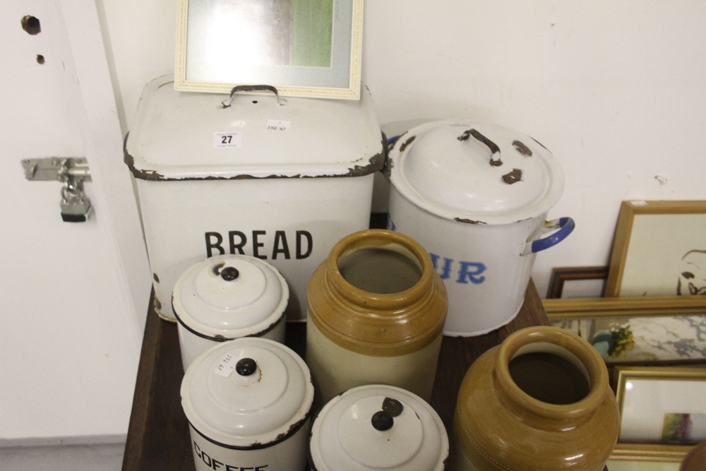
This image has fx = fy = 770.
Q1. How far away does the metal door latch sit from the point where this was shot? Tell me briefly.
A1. 47.6 inches from the camera.

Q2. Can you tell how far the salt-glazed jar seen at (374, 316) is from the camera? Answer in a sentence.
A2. It's 32.8 inches away.

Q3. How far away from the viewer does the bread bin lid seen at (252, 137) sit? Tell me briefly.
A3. Close to 37.9 inches.

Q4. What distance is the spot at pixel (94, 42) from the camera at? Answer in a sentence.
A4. The depth is 42.5 inches.

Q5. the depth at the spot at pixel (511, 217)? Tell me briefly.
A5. Close to 37.9 inches.

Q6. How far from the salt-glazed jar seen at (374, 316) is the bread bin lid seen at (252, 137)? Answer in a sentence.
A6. My estimate is 11.3 inches.

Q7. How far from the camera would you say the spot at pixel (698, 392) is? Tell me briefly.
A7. Depth: 53.5 inches.

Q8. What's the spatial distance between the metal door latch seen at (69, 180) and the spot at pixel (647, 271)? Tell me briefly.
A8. About 40.0 inches apart.

